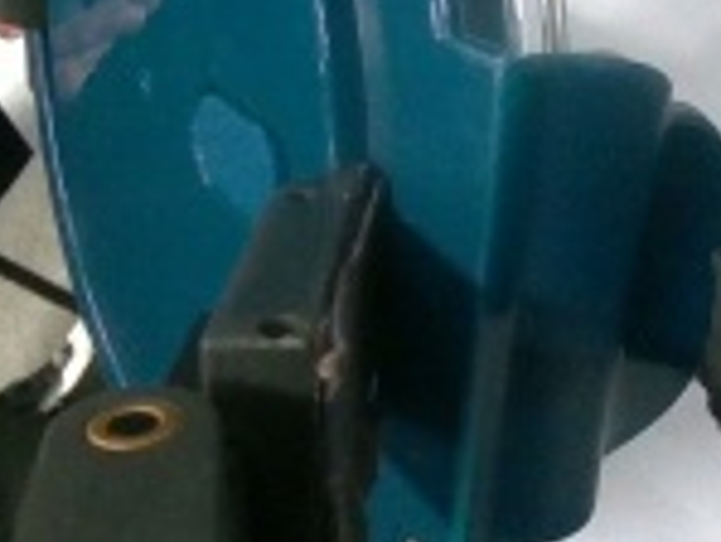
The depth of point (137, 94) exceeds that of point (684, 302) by 7.5 cm.
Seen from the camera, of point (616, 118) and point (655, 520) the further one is point (655, 520).
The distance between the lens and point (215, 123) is 14.5 cm.
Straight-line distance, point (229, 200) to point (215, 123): 1.1 cm.
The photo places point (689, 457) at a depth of 18.7 cm.
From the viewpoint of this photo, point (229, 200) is 14.7 cm away.
